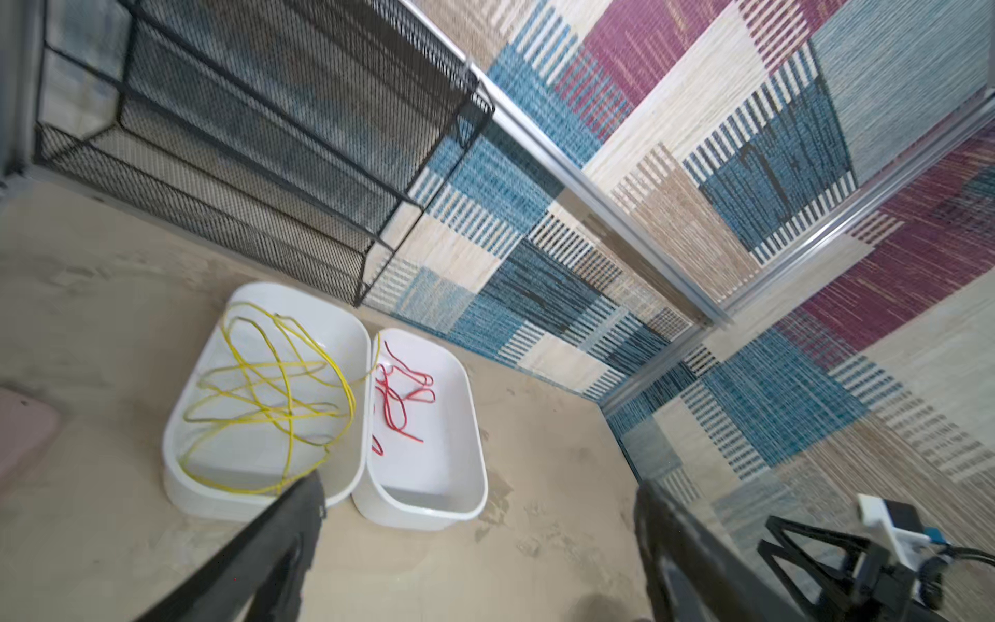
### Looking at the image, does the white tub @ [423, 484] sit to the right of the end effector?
No.

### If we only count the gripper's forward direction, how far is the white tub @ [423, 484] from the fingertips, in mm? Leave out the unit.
244

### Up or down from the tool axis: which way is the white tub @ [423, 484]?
down

